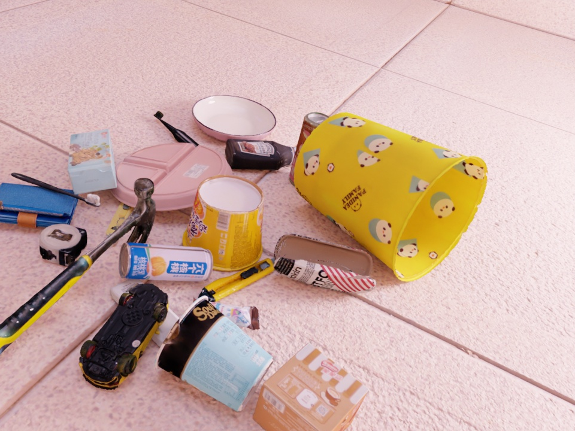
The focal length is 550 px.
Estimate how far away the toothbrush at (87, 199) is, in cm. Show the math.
Opposite edges: (14, 172), (99, 202)
Actual size across the view ≈ 15.4 cm
Size in the image = √((99 − 14)² + (202 − 172)²) = 90 px
Distance = focal length × actual size ÷ size in the image = 550 × 15.4 ÷ 90 = 94.1 cm
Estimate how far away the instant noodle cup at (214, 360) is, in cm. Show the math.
Opposite edges: (174, 325), (260, 380)
Actual size across the view ≈ 12.8 cm
Size in the image = √((260 − 174)² + (380 − 325)²) = 102 px
Distance = focal length × actual size ÷ size in the image = 550 × 12.8 ÷ 102 = 69.0 cm
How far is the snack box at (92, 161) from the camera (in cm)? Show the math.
Opposite edges: (93, 131), (93, 192)
Actual size across the view ≈ 11.2 cm
Size in the image = 192 − 131 = 61 px
Distance = focal length × actual size ÷ size in the image = 550 × 11.2 ÷ 61 = 101.0 cm
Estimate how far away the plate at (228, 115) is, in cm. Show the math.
Opposite edges: (194, 119), (274, 115)
Actual size across the view ≈ 18.2 cm
Size in the image = √((274 − 194)² + (119 − 115)²) = 80 px
Distance = focal length × actual size ÷ size in the image = 550 × 18.2 ÷ 80 = 125.1 cm
